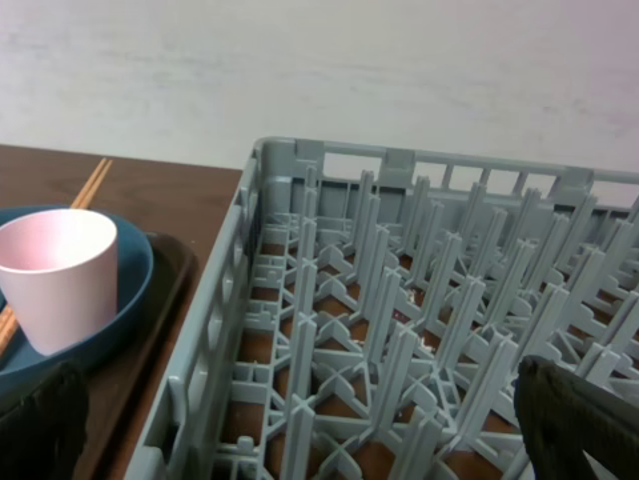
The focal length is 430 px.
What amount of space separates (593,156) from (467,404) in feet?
1.584

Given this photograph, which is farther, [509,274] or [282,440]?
[509,274]

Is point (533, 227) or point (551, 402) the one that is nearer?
point (551, 402)

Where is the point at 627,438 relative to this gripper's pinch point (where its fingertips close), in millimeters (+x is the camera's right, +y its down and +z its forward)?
(52, -5, -28)

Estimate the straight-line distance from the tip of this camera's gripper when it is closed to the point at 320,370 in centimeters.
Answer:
21.0

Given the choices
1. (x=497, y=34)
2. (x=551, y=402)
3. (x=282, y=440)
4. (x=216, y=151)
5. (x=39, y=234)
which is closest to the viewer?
(x=551, y=402)

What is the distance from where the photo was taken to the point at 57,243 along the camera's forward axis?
0.294m

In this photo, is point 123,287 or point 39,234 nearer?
point 39,234

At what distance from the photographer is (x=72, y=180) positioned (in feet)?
1.739

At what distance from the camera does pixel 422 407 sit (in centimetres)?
28.3

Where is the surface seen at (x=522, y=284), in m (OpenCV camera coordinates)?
(0.193, 0.042, 0.424)

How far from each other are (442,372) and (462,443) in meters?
0.052

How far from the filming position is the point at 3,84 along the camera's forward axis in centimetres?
55.9

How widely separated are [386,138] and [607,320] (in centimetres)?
32.9

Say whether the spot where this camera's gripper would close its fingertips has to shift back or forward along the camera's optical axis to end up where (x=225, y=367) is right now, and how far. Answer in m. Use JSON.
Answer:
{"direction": "forward", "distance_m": 0.170}

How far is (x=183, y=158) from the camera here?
0.610 m

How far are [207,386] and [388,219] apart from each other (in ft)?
0.986

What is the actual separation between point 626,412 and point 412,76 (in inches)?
21.18

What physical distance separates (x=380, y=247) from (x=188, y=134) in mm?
376

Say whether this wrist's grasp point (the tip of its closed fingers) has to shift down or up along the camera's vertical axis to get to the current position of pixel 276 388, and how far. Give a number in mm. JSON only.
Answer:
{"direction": "down", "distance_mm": 65}

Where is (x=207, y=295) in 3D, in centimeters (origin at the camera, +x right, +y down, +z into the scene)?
(-5.9, 2.9, 22.1)

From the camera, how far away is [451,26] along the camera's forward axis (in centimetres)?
52.2

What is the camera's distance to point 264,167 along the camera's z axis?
441mm

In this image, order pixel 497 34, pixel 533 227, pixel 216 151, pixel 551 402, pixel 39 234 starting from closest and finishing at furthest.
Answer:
pixel 551 402, pixel 39 234, pixel 533 227, pixel 497 34, pixel 216 151

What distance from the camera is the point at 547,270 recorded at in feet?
1.409

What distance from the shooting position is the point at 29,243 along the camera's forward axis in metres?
0.283

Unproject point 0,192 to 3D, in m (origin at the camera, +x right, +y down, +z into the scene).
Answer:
(-0.376, -0.056, 0.482)
